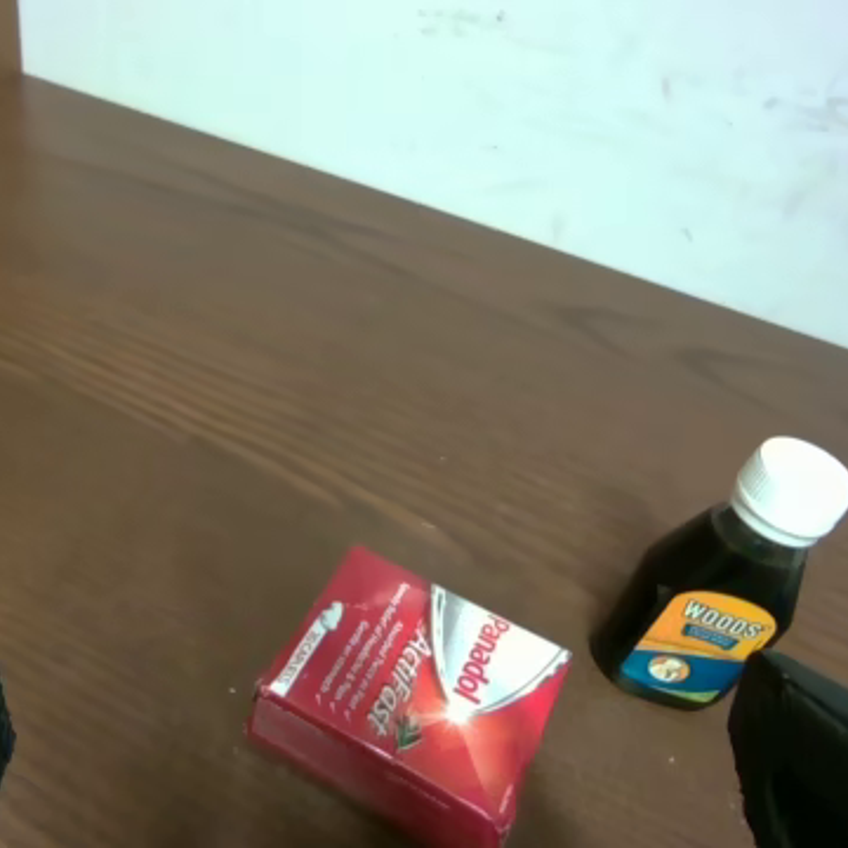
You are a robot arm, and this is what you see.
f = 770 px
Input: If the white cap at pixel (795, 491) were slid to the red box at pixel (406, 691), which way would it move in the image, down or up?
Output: down
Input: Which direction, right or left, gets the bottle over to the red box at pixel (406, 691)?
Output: left
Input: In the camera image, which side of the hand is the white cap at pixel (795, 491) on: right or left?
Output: right
